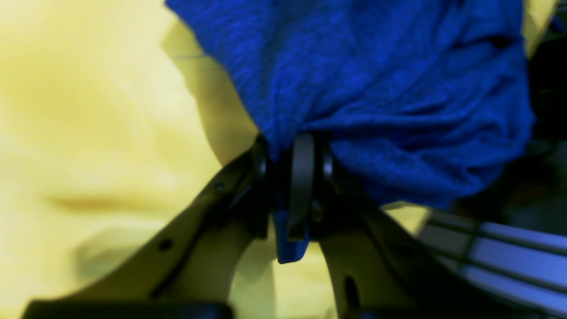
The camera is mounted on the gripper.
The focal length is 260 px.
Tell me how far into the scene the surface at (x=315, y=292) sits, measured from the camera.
6.5 inches
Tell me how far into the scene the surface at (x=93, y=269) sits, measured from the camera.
4.6 inches
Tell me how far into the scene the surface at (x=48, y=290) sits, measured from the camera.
4.2 inches
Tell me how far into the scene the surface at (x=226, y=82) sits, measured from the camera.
5.5 inches
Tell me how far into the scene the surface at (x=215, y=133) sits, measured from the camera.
5.4 inches
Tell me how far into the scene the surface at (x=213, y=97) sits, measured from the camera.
5.3 inches
